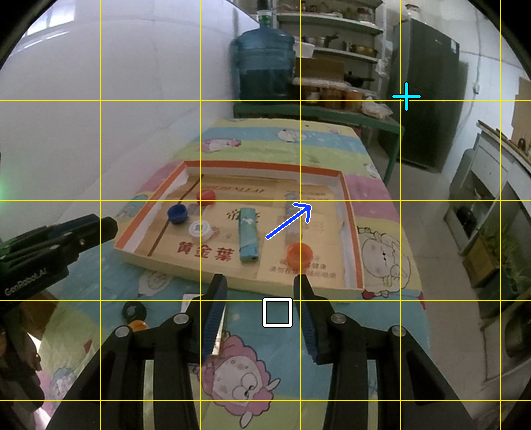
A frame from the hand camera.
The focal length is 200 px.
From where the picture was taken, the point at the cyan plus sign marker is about 116.3 cm away.
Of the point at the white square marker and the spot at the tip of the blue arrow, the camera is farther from the spot at the tip of the blue arrow.
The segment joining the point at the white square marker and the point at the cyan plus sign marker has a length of 197.5 cm.
